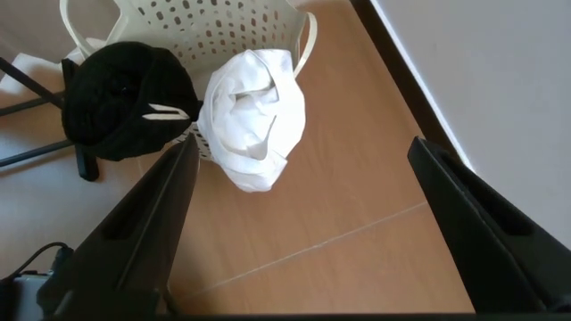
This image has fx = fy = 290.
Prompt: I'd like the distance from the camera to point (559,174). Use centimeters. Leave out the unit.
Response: 59.4

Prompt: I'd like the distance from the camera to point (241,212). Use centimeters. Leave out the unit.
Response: 79.0

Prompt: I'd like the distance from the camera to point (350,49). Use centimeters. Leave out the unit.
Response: 99.9

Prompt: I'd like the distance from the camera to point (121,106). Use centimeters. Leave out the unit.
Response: 50.1

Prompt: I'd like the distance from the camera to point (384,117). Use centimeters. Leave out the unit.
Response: 91.2

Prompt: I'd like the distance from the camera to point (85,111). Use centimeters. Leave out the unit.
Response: 50.2

